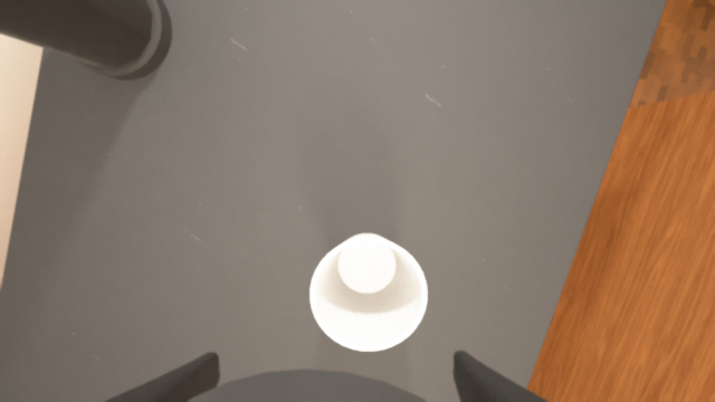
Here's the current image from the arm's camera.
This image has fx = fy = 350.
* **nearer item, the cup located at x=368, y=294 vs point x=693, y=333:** cup located at x=368, y=294
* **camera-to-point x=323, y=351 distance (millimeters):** 348
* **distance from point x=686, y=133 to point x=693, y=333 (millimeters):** 344
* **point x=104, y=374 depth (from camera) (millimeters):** 354
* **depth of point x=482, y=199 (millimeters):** 330
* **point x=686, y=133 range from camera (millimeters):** 624
